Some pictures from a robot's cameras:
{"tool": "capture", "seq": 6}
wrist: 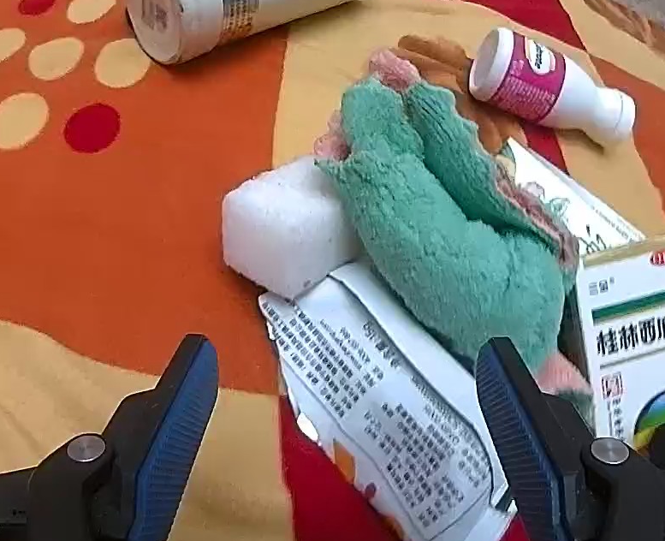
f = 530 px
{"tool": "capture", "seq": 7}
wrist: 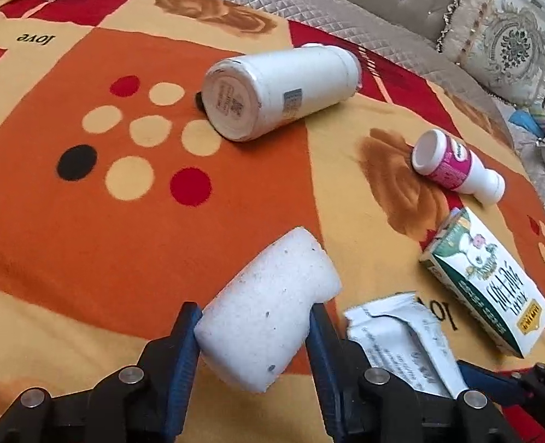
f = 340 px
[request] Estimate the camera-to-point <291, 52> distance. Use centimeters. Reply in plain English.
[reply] Around 25.7 cm.
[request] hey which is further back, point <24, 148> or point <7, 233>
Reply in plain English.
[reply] point <24, 148>
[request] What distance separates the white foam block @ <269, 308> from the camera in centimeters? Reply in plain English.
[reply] It's 10.2 cm away.
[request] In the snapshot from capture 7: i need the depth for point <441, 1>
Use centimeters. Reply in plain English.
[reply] 116.9 cm or so.
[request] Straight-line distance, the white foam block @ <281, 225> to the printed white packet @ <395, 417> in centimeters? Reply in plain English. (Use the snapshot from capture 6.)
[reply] 7.5 cm or so.
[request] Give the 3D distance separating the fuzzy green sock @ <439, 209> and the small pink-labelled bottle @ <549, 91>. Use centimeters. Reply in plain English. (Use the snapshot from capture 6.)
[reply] Just about 17.2 cm.
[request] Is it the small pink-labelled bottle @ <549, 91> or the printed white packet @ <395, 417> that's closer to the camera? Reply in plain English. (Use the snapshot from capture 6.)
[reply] The closer one is the printed white packet.
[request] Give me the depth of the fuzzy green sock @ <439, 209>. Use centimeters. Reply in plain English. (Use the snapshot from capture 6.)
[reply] It's 17.0 cm away.
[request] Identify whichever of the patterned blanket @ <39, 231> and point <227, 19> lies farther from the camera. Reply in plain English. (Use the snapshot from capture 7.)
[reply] Point <227, 19> is farther.
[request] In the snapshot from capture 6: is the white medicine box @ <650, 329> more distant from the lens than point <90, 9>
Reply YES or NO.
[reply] NO.
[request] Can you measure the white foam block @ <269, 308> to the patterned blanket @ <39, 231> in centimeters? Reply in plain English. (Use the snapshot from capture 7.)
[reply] Close to 14.9 cm.
